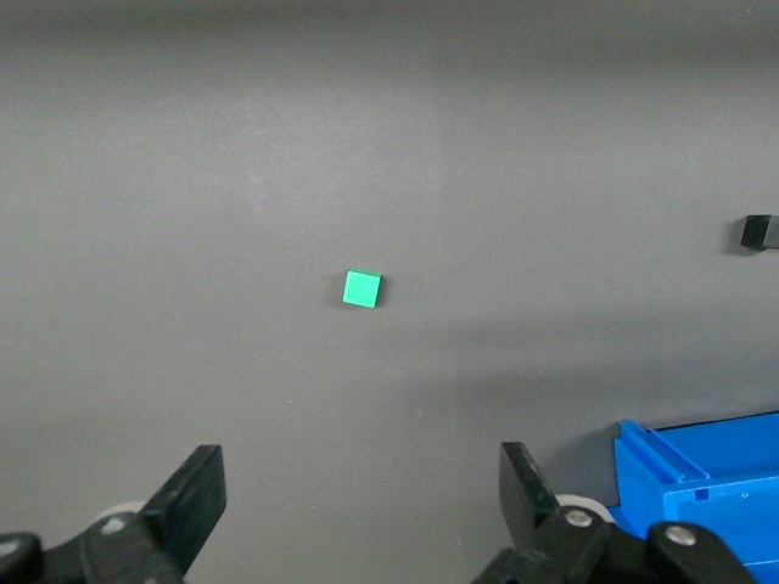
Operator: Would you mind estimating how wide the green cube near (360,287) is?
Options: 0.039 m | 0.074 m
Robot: 0.039 m
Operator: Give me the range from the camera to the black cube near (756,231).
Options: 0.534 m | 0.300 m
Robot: 0.534 m
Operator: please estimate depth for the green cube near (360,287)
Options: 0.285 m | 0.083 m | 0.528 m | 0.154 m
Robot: 0.528 m
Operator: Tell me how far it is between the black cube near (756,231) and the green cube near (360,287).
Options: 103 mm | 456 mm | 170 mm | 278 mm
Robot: 456 mm
